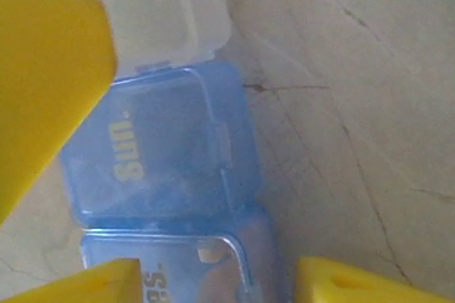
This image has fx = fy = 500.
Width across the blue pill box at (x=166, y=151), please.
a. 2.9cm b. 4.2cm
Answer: a. 2.9cm
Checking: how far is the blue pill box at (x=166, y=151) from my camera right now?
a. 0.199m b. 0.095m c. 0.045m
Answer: b. 0.095m
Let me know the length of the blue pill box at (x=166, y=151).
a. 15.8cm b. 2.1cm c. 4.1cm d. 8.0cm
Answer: c. 4.1cm
